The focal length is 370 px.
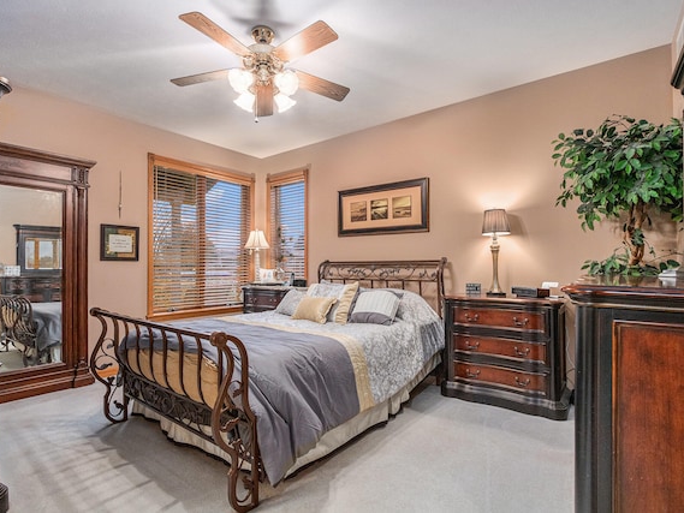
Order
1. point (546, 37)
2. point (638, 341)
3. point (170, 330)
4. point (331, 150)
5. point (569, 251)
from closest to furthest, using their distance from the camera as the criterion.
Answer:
1. point (638, 341)
2. point (170, 330)
3. point (546, 37)
4. point (569, 251)
5. point (331, 150)

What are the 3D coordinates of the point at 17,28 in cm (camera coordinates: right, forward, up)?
(-230, 257, 162)

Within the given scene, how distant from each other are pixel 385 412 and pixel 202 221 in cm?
358

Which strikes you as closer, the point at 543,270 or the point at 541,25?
the point at 541,25

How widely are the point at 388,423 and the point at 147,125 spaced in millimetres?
4257

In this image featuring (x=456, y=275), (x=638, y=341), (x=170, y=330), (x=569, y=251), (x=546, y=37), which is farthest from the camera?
(x=456, y=275)

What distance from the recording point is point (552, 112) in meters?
3.38

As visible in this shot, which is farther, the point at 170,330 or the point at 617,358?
the point at 170,330

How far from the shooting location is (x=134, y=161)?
431 cm

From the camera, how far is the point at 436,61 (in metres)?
3.08

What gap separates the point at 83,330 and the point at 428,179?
3986 millimetres

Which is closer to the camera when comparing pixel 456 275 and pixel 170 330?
pixel 170 330

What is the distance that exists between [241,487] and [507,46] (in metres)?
3.55

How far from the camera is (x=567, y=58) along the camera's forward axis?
10.1 ft

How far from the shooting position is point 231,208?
17.8ft

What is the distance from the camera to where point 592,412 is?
1103 mm

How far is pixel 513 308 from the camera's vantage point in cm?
311

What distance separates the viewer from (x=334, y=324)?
3.30 m

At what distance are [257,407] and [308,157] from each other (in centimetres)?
394

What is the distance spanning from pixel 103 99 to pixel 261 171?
2.34 m

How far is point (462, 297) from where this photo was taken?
11.0 feet

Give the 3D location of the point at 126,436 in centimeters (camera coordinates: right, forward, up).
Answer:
(-154, 261, -129)

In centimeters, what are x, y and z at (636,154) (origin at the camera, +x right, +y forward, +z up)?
(188, 237, 65)
